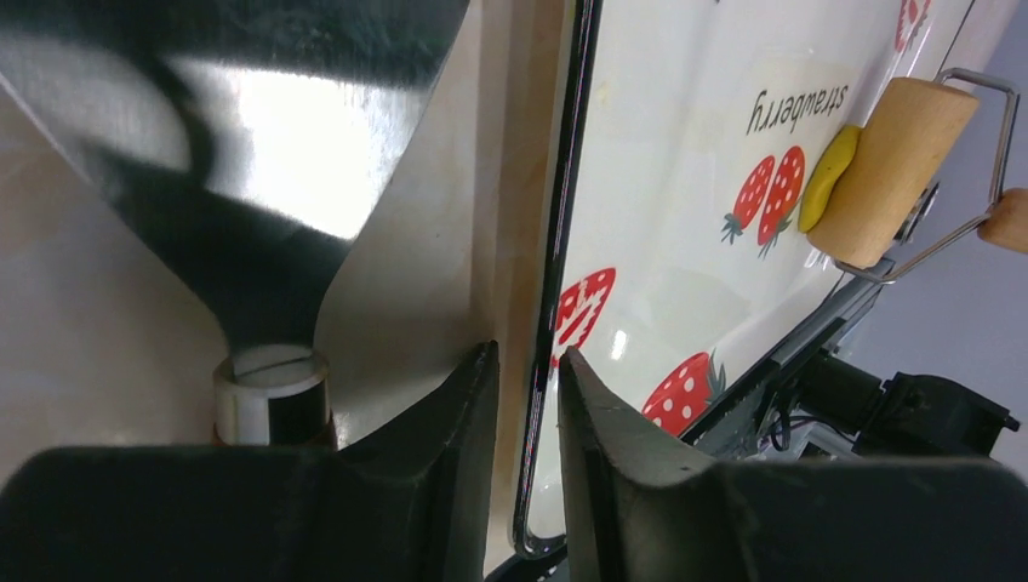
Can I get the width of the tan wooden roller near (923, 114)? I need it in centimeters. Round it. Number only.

4

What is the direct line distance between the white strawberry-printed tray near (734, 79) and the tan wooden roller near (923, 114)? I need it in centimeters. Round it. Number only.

15

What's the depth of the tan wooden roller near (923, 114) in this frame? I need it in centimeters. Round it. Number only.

25

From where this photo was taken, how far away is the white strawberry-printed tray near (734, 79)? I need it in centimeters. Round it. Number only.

18

